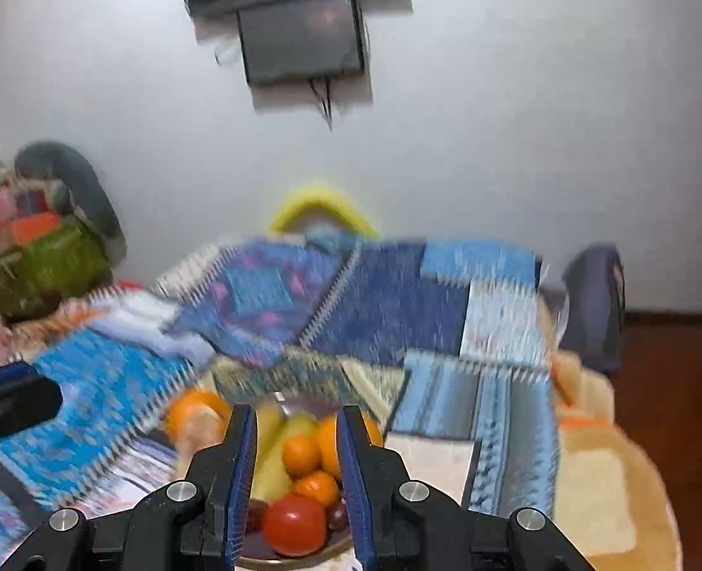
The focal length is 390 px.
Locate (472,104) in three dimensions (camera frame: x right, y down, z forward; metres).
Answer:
(0.427, -0.613, 1.176)

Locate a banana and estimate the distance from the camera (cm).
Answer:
(276, 455), 30.4 cm

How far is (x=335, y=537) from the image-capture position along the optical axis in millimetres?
251

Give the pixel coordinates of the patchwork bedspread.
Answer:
(429,296)

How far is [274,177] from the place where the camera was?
136.8cm

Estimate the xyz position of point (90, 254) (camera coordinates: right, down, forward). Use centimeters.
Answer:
(-112.1, -16.4, 141.9)

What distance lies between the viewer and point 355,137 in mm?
1277

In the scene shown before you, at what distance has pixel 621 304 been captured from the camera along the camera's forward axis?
3.899ft

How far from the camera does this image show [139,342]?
488mm

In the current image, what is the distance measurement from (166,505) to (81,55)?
183.7 centimetres

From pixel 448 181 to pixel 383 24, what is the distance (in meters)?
0.592

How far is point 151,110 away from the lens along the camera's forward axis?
1264 millimetres

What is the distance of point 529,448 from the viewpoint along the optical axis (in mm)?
323

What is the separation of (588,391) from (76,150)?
1910mm

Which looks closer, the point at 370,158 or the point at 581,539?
the point at 581,539

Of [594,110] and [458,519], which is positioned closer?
[458,519]

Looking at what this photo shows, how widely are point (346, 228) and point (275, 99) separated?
533 mm

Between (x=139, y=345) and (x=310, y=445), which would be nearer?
(x=310, y=445)

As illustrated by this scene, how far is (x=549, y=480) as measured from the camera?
0.956ft

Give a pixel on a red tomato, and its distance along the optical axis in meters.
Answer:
(296, 525), 0.229 meters

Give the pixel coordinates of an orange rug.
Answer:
(611, 492)
